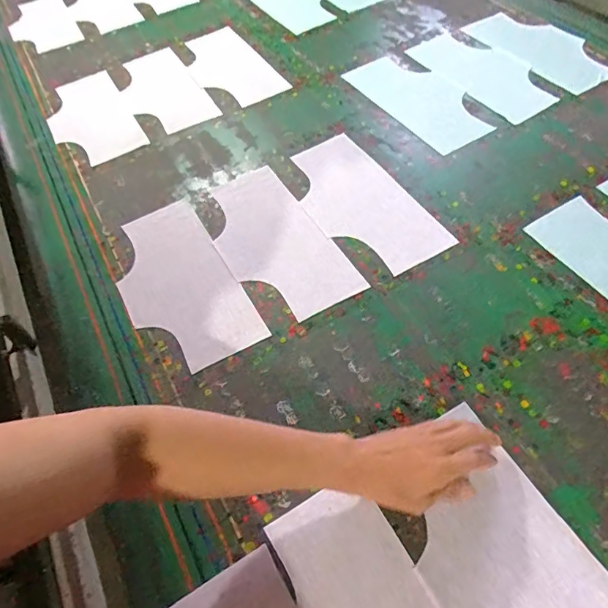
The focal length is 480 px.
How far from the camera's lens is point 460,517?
19.44 inches

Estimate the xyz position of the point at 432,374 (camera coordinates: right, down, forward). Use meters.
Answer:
(0.156, 0.086, 0.589)

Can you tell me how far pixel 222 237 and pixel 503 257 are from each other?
1.360 ft

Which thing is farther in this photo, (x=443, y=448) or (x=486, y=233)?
(x=486, y=233)

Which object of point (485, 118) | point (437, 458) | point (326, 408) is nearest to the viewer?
point (437, 458)

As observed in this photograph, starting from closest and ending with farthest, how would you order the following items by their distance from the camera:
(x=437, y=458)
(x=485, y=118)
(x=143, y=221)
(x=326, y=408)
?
(x=437, y=458)
(x=326, y=408)
(x=143, y=221)
(x=485, y=118)

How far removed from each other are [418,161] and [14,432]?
2.286 ft

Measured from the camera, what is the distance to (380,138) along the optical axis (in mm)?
856

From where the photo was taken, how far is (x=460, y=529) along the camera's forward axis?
0.49 m

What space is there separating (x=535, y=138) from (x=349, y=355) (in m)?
0.54

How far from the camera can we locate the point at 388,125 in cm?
87.5

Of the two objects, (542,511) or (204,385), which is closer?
(542,511)

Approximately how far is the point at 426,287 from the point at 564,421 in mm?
231

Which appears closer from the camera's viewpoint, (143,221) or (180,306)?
(180,306)

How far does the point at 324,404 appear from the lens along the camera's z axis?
0.58 m

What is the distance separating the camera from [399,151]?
2.717 ft

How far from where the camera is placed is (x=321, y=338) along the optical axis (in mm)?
631

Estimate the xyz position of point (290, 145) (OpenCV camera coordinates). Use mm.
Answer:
(-25, -283, 861)

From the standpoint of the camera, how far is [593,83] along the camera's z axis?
906mm

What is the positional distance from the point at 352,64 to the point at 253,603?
0.99m

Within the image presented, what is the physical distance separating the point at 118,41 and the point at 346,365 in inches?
41.22

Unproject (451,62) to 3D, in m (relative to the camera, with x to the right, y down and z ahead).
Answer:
(0.305, -0.498, 0.989)

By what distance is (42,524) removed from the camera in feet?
1.12
